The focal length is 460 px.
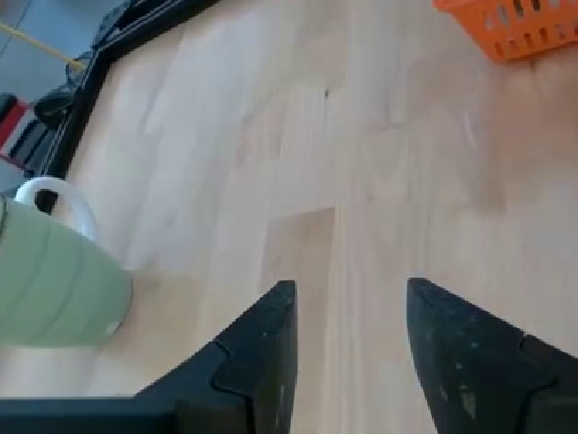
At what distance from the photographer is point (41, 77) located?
375.2 centimetres

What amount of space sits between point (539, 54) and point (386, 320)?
0.157m

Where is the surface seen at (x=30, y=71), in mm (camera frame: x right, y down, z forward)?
(-2228, -1256, 3989)

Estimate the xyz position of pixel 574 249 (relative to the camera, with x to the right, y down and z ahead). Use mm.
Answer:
(116, 13, 181)

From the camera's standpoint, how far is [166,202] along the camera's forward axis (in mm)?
370

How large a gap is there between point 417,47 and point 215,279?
19.5cm

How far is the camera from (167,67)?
48.3cm

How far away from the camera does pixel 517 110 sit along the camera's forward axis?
0.223 meters

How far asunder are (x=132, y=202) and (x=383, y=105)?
0.236 meters

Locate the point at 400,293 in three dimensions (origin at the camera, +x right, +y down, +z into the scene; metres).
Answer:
(0.053, 0.036, 0.217)

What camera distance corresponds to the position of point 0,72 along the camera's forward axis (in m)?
4.493

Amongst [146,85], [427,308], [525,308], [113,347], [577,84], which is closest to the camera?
[427,308]

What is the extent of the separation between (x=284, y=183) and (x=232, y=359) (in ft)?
0.769

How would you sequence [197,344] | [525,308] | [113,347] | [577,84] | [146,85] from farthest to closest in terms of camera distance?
[146,85] > [113,347] > [197,344] > [577,84] > [525,308]

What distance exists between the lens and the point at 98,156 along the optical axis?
1.586 ft

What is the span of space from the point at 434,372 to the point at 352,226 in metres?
0.166

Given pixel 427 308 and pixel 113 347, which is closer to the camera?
pixel 427 308

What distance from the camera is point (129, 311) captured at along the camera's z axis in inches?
13.15

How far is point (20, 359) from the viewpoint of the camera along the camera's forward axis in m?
0.392

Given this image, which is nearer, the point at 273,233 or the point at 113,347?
the point at 273,233

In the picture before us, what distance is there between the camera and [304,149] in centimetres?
30.2

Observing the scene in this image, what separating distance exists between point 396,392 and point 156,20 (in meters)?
0.483

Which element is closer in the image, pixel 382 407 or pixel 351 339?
pixel 382 407
